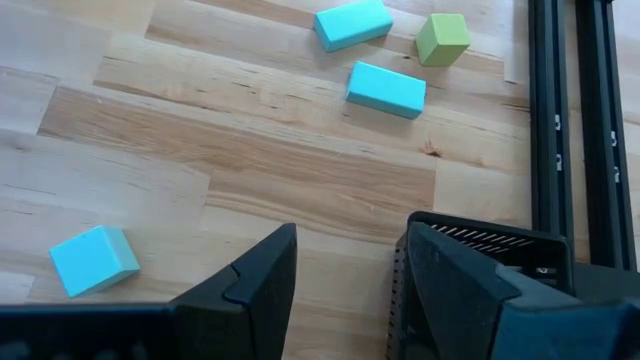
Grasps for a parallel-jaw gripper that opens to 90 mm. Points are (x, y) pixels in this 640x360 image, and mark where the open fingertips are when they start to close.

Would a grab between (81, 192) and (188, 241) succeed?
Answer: No

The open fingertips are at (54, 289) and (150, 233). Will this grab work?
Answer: Yes

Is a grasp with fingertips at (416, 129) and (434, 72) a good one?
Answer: No

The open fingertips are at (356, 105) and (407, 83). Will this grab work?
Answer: No

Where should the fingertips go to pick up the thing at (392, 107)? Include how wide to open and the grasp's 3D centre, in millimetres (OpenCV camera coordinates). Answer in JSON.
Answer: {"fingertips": [[378, 123], [390, 67]], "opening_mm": 55, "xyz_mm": [48, -72, 273]}

